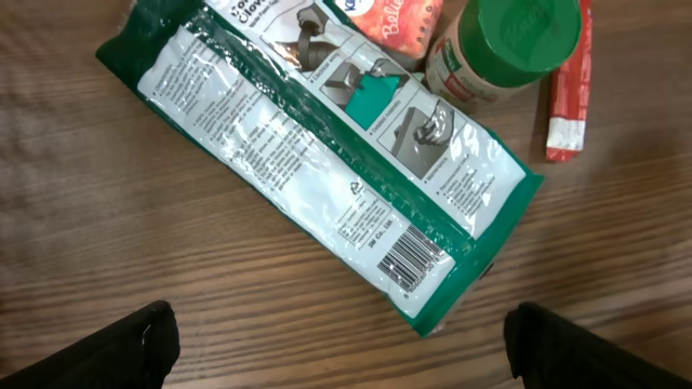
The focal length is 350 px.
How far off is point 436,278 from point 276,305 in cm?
11.4

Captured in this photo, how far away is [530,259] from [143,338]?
0.28 m

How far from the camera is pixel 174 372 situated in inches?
9.36

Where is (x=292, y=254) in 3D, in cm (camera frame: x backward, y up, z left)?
(-25.4, -4.3, 3.9)

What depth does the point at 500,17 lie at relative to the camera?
196mm

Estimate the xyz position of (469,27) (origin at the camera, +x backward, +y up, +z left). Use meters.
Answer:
(-0.203, 0.098, -0.071)

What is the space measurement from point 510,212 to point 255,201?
0.18 m

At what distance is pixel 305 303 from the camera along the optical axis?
0.829ft

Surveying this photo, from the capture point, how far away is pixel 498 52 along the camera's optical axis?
19.5 centimetres

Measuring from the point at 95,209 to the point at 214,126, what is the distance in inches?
4.08

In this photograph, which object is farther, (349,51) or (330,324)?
(330,324)

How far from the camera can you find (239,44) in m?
0.21

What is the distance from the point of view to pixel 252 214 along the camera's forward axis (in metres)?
0.25

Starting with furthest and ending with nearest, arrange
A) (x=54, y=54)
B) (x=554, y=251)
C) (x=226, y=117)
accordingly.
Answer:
(x=554, y=251)
(x=54, y=54)
(x=226, y=117)

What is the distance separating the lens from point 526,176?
0.795 ft

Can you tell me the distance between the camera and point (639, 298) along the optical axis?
0.29 metres

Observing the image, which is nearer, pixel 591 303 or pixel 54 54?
pixel 54 54
